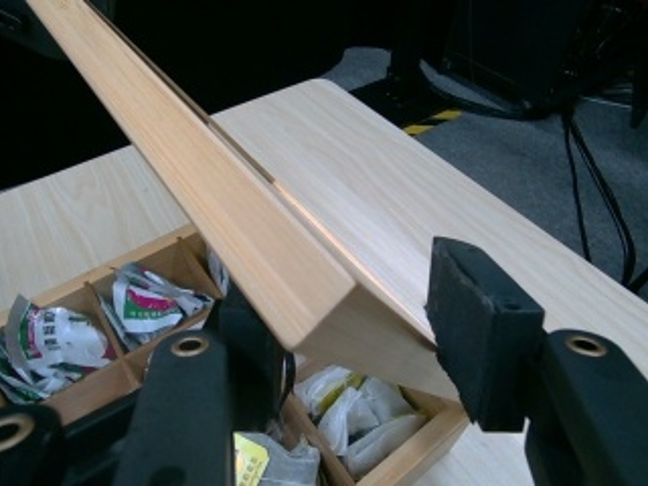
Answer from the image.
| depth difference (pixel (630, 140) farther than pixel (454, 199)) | 1.09 m |
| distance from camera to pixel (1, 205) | 0.46 m |
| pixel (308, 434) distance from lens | 0.24 m |
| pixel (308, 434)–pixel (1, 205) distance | 0.42 m |
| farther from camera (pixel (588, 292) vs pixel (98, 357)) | Pixel (588, 292) |
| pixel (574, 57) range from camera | 1.56 m |
